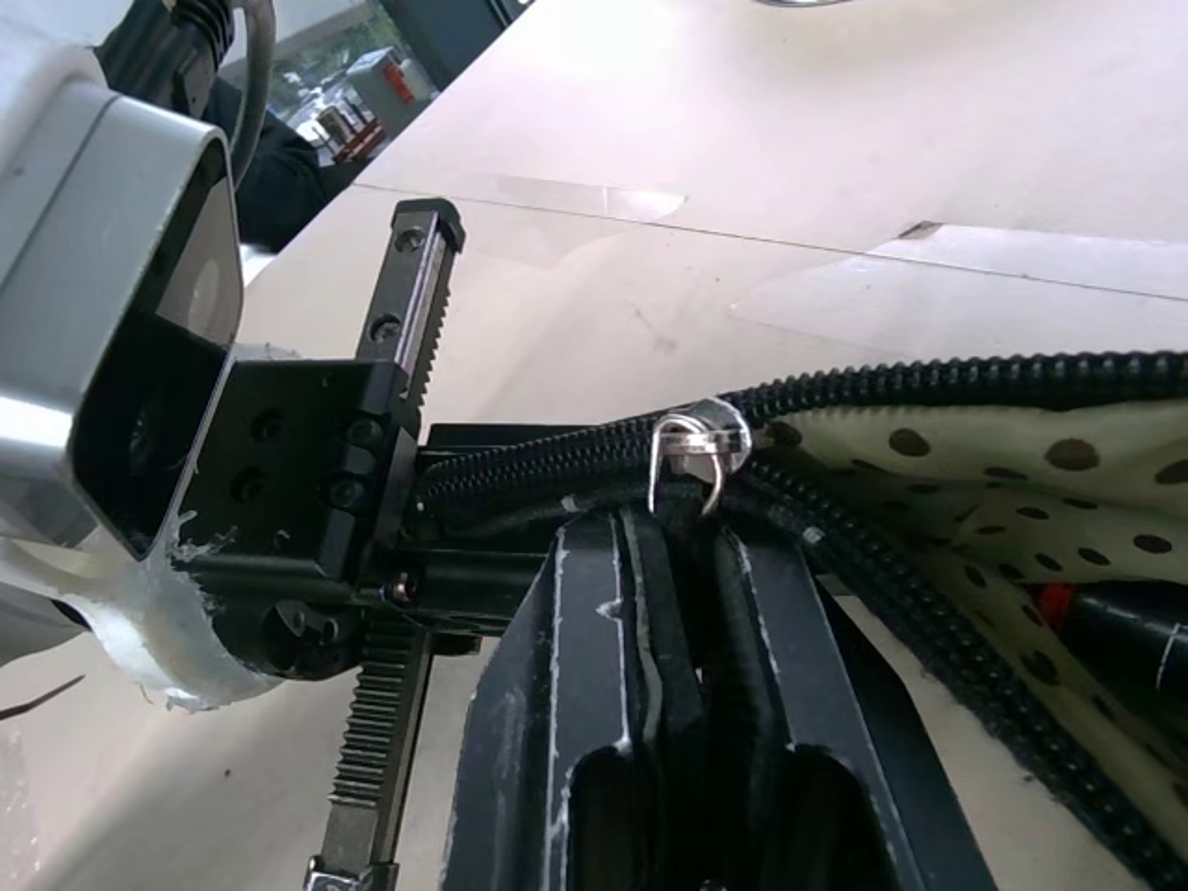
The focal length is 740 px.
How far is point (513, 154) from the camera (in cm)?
39.4
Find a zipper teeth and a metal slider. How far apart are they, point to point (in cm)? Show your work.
Zipper teeth: pixel (921, 617), depth ≈ 7.3 cm
Metal slider: pixel (702, 437), depth ≈ 8.2 cm
Difference in the image plane ≈ 2.7 cm
Depth difference = 8.2 - 7.3 = 0.9 cm
Straight-line distance = √(difference in the image plane² + depth difference²) = √(2.7² + 0.9²) = 2.8 cm
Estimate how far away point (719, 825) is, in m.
0.062
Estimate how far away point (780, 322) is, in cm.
23.3
